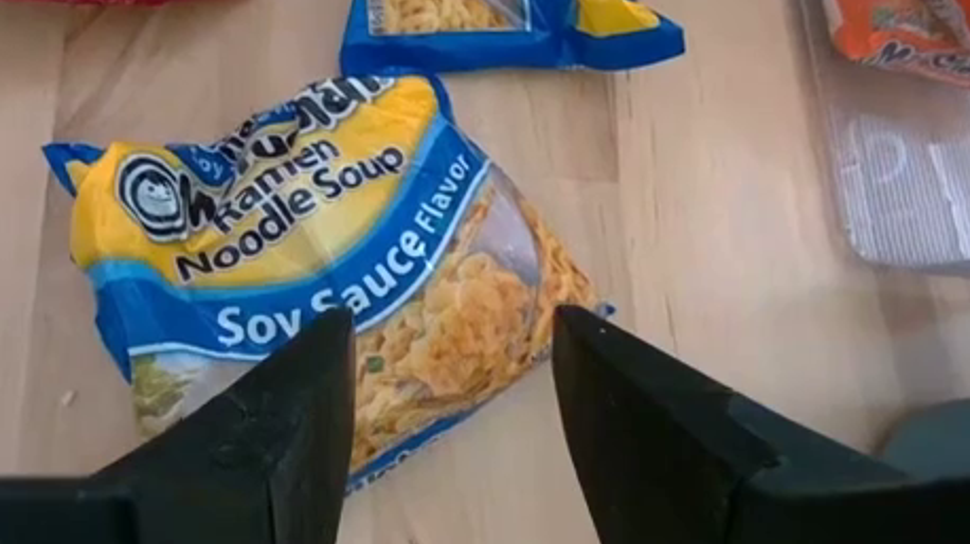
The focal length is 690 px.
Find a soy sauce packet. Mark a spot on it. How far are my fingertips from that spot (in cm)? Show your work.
Where the fingertips would meet: pixel (466, 331), depth ≈ 10.9 cm
Soy sauce packet: pixel (320, 242), depth ≈ 16.3 cm
Forward = object depth - fingertip depth = 16.3 - 10.9 = 5.4 cm
Right of the fingertips ≈ -2.9 cm
Down from the fingertips ≈ -1.2 cm
Distance = √(forward² + right² + down²) = √(5.4² + (-2.9)² + (-1.2)²) = 6.2 cm
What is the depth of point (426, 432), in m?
0.172
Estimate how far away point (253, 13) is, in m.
0.220
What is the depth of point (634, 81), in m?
0.258
